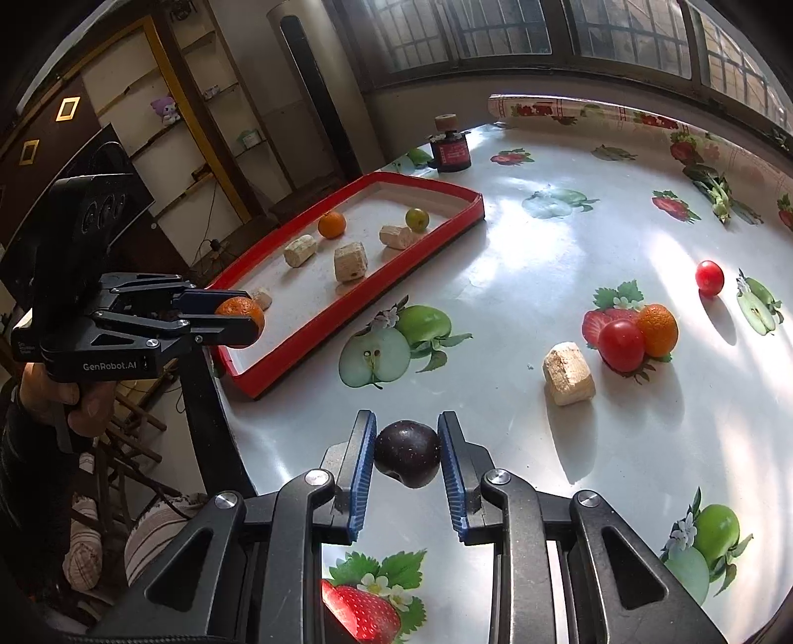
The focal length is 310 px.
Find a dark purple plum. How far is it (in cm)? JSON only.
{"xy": [409, 446], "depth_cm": 10.9}
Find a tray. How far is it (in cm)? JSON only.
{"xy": [312, 305], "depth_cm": 28.6}
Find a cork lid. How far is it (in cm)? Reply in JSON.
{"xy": [447, 122], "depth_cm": 35.9}
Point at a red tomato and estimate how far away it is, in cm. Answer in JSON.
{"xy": [620, 341], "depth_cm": 15.4}
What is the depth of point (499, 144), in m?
0.467
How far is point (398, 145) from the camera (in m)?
1.847
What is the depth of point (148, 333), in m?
0.121
